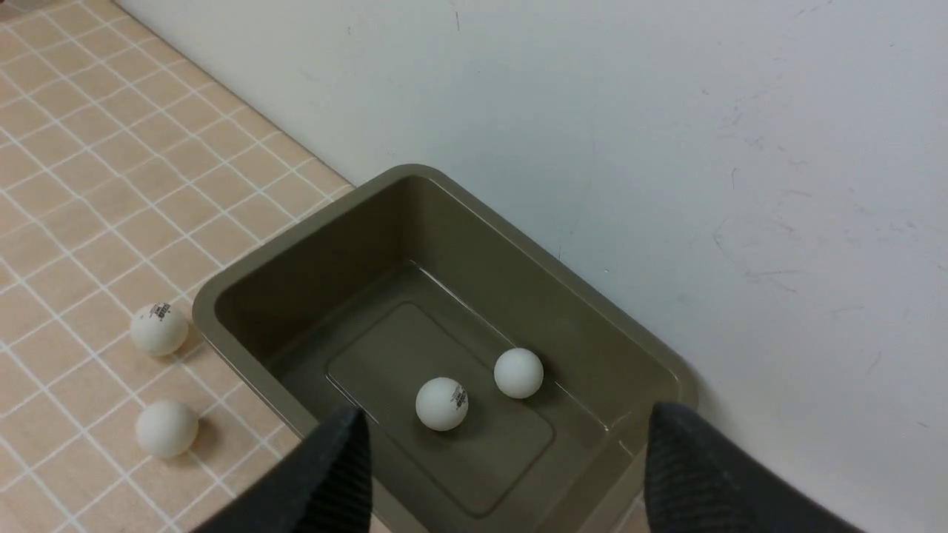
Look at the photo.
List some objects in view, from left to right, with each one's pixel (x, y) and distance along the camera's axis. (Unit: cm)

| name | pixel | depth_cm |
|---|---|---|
| white ball | [157, 329] | 49.7 |
| white ball | [167, 428] | 45.7 |
| dark olive plastic bin | [406, 280] | 60.2 |
| white ball | [441, 404] | 49.8 |
| white ball | [518, 373] | 52.9 |

